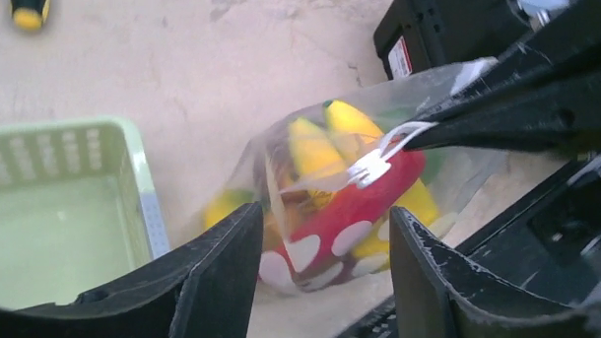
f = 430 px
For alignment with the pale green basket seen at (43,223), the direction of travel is left.
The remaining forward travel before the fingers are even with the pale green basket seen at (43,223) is 9.1 cm.
